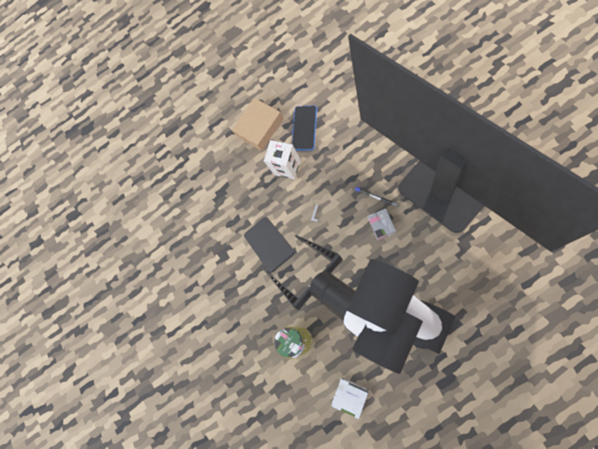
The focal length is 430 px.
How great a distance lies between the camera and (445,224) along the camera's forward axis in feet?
3.883

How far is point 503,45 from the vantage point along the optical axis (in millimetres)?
1277

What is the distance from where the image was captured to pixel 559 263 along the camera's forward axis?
1111 millimetres

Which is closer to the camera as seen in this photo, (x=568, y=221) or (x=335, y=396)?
(x=568, y=221)

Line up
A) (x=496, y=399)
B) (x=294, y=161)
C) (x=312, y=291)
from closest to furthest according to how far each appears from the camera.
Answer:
1. (x=312, y=291)
2. (x=496, y=399)
3. (x=294, y=161)

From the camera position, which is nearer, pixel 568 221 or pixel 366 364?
pixel 568 221

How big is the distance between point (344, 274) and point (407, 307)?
54.6 cm

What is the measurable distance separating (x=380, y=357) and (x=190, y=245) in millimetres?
831

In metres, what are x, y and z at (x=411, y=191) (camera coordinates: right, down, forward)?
(0.322, -0.095, 1.224)

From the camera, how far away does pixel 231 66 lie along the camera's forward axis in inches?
57.51

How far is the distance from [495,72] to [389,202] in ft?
1.638

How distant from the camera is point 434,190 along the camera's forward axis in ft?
3.868

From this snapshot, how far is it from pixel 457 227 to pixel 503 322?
272mm

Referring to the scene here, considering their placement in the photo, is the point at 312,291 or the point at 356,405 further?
the point at 356,405

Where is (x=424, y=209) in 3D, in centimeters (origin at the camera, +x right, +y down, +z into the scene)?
(35.5, -4.3, 120.5)

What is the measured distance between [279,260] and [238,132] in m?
0.588

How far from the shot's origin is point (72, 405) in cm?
130.1

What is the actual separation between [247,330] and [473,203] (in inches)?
28.79

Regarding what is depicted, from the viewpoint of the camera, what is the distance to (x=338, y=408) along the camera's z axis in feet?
3.660

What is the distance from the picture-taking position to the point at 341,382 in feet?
3.703

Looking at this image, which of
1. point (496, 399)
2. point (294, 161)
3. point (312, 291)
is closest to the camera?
point (312, 291)

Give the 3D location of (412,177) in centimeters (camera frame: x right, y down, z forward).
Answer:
(32.6, -13.5, 123.3)

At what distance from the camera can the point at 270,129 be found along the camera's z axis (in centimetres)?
134.0
